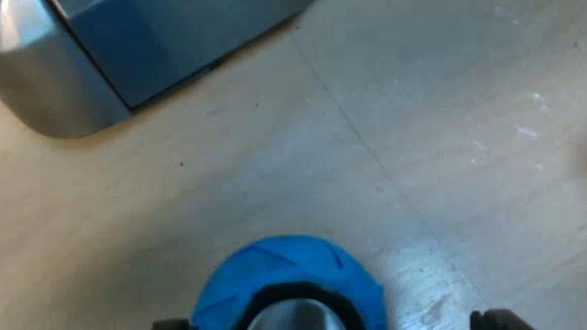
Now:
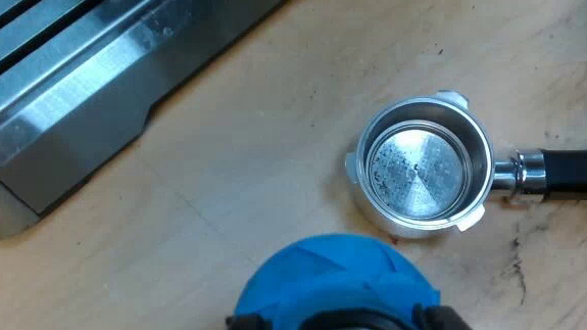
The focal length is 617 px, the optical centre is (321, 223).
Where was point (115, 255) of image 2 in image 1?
[234, 195]
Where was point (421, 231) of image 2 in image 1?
out of view
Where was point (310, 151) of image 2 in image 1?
[564, 86]
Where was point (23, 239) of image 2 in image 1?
[100, 141]
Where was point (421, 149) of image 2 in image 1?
out of view
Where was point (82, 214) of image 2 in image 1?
[194, 119]
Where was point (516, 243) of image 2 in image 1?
out of view
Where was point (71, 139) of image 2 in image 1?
out of view
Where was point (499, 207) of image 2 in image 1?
out of view
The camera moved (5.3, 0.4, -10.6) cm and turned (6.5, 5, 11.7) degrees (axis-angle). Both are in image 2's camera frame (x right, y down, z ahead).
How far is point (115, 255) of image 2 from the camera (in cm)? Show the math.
In image 1: (234, 195)
Lens distortion: small
With the camera's turn undone = (234, 195) rotated by (-6.5, -5, -11.7) degrees = (181, 289)
Parallax in x = 181 − 115 = 66 px
Pixels from centre = 181 − 321 = -140 px
Depth = (focal length × move right − pixels from centre × move ahead) / parallax = (617 × 5.3 − (-140) × (-10.6)) / 66 = (3270.1 − 1484) / 66 = 1786.1 / 66 = 27.1 cm
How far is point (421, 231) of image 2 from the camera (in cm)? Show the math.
In image 1: out of view, so can't triangulate
Depth by eye ≈ 26.0 cm
